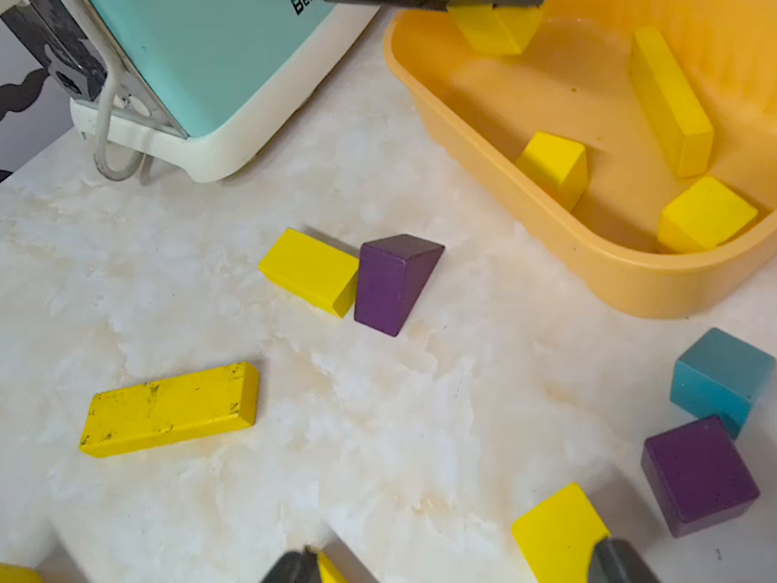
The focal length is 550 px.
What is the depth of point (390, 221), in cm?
33.7
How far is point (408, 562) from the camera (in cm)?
23.3
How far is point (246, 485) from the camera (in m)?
0.267
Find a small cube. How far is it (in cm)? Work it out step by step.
Location: (558, 544)
Endpoints: (532, 571), (605, 525)
Size in the image = sqrt((605 - 532)**2 + (571 - 525)**2) = 86 px
Physical size ~ 3.0 cm
Distance = focal length * physical size / size in the image = 550 * 3.0 / 86 = 19.2 cm
